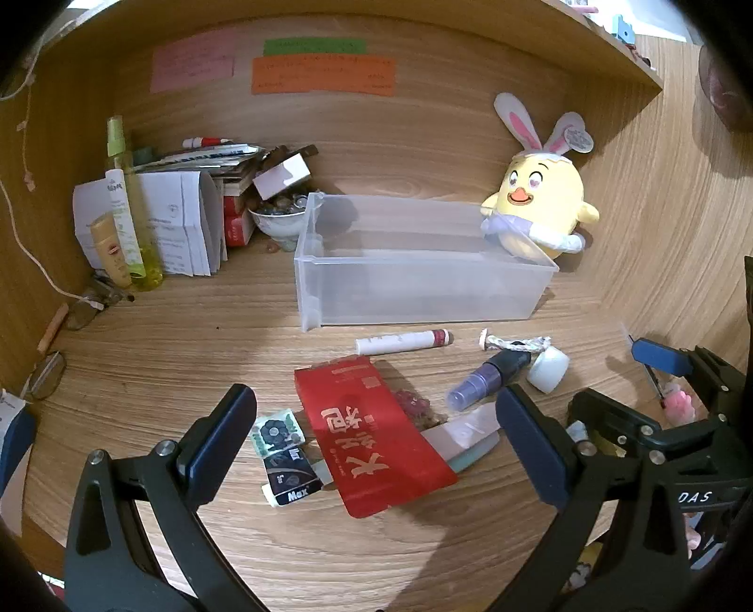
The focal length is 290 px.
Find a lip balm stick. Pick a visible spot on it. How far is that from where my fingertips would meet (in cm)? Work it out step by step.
Where the fingertips would meet: pixel (376, 380), depth: about 13.1 cm
Lip balm stick: pixel (412, 341), depth: about 24.7 cm
Ahead = object depth - fingertip depth = 24.7 - 13.1 = 11.6 cm
Right of the fingertips: about 3.1 cm
Down from the fingertips: about -0.4 cm
Distance = sqrt(ahead^2 + right^2 + down^2) = sqrt(11.6^2 + 3.1^2 + (-0.4)^2) = 12.0 cm
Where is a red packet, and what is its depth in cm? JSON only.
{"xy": [382, 464], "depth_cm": 12.6}
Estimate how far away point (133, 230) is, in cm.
23.2
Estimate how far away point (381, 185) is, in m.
0.436
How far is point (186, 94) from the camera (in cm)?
27.6
